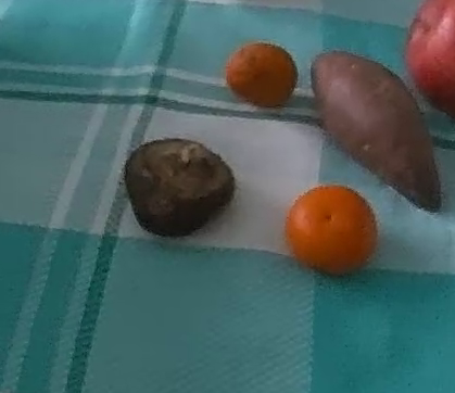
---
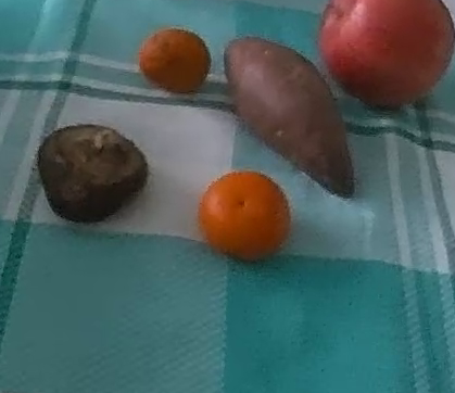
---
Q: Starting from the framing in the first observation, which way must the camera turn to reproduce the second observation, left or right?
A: Right.
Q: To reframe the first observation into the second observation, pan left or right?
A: Right.
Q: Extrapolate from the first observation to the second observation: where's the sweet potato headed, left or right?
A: Left.
